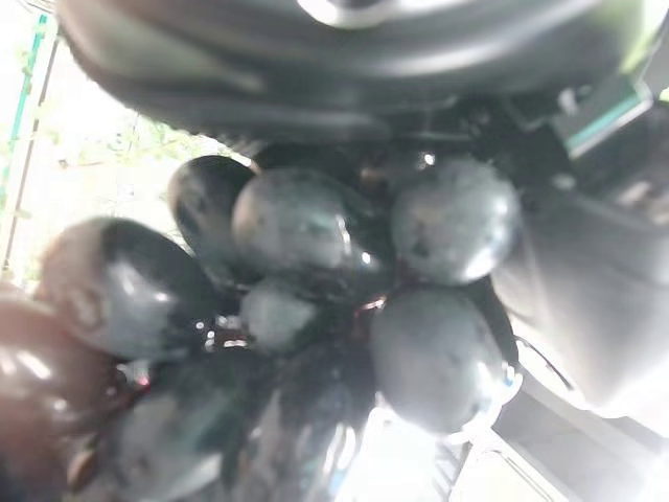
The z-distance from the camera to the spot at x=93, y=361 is 7.1 cm.
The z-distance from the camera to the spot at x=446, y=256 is 6.7 cm.
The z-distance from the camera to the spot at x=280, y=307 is 7.6 cm.
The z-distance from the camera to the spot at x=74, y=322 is 6.8 cm.
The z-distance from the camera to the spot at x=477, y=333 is 7.4 cm.
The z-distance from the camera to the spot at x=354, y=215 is 7.1 cm.
